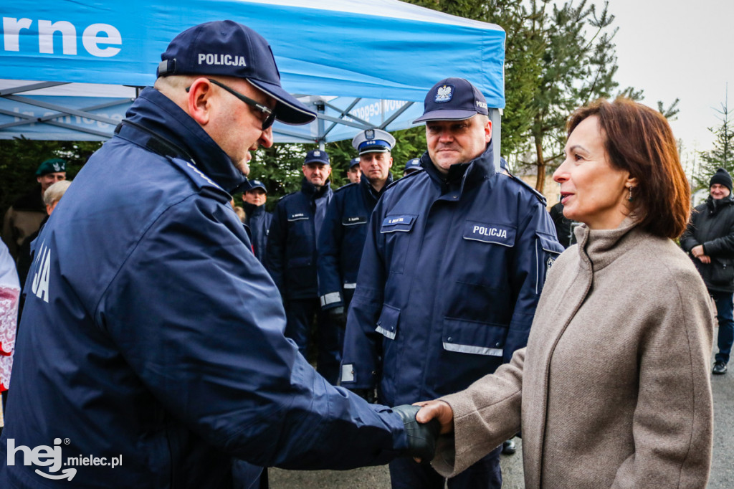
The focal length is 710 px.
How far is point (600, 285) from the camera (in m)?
1.189
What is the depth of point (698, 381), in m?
1.067
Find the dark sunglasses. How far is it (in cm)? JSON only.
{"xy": [249, 102], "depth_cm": 120.0}
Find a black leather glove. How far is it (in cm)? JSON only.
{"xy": [419, 433], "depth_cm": 128.3}
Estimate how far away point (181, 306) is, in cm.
99.7
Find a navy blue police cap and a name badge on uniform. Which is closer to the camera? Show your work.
Navy blue police cap: pixel (233, 62), depth ≈ 117.0 cm
Name badge on uniform: pixel (489, 233), depth ≈ 160.2 cm
Comparison: 117.0 < 160.2
Closer: navy blue police cap
